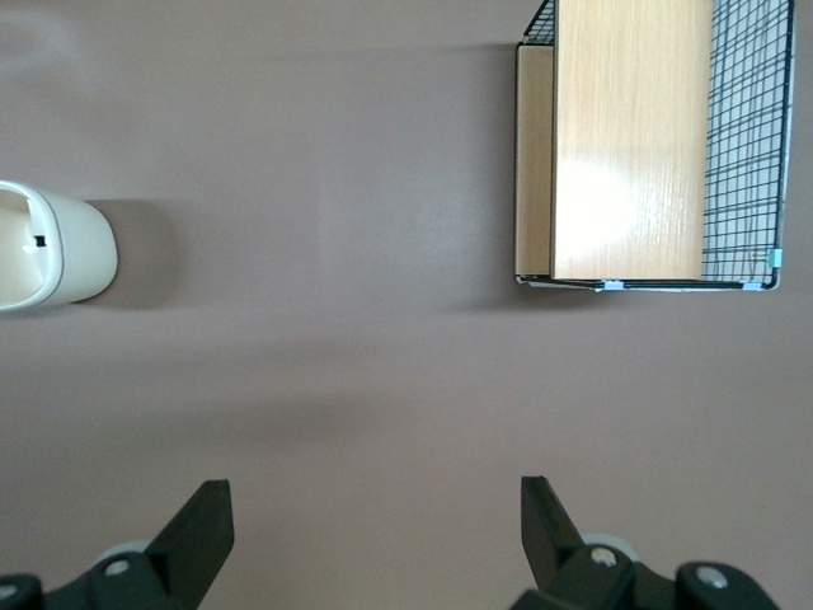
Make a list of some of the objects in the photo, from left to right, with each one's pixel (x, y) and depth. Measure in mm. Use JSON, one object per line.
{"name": "white cup", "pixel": [55, 249], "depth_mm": 492}
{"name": "light wooden board", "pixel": [535, 65], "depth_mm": 610}
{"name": "light wooden board", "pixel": [633, 75], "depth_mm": 483}
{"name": "black wire basket", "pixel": [752, 46], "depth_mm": 442}

